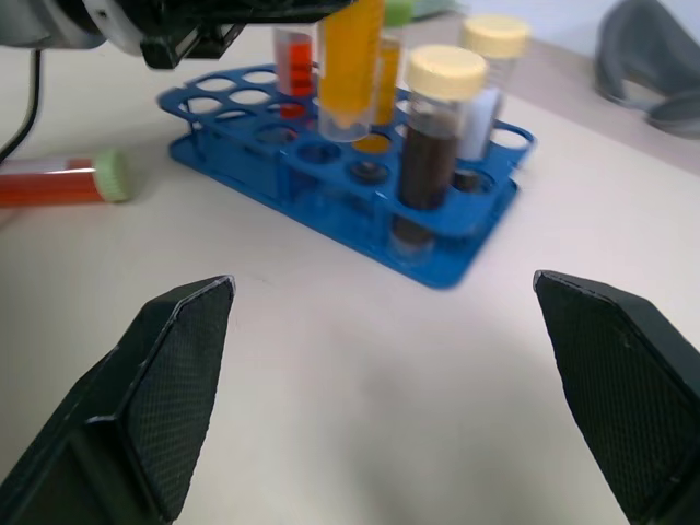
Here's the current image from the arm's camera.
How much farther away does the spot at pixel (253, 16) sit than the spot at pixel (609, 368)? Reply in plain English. It's 12.1 cm farther away.
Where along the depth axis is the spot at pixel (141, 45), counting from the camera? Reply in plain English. Close to 18.8 cm.
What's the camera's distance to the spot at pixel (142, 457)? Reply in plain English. Looks like 6.0 cm.
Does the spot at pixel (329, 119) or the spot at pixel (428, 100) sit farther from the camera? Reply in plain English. The spot at pixel (329, 119) is more distant.
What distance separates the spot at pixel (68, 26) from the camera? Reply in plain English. Looks like 20.0 cm.
